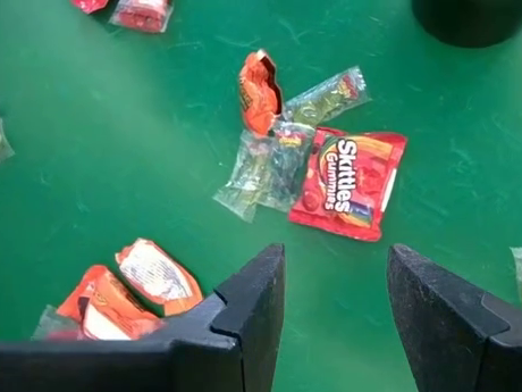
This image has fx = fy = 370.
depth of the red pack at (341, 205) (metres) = 0.291
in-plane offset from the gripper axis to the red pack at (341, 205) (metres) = right: 0.013 / down: 0.049
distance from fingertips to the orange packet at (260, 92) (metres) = 0.246
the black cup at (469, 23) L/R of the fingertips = right
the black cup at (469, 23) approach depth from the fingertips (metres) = 0.225
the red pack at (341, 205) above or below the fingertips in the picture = above
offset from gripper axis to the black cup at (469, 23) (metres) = right: 0.114 / up: 0.085
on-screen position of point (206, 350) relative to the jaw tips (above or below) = below
